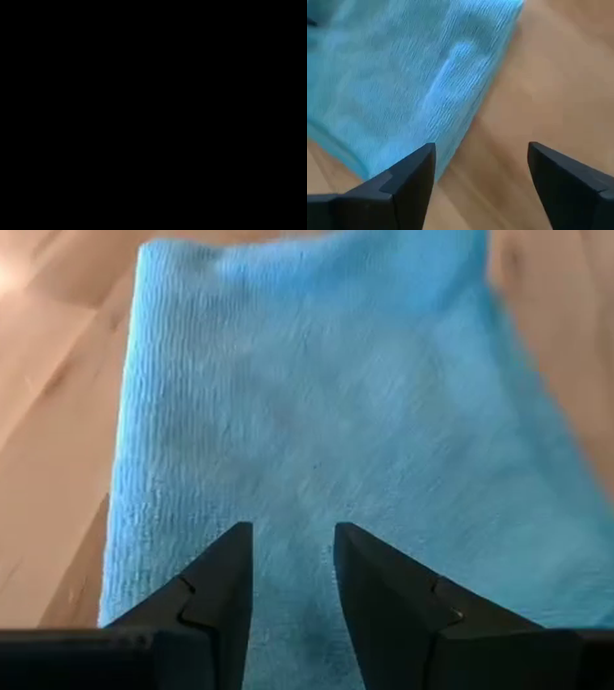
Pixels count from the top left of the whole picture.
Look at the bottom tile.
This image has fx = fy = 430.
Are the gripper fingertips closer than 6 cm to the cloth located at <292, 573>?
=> Yes
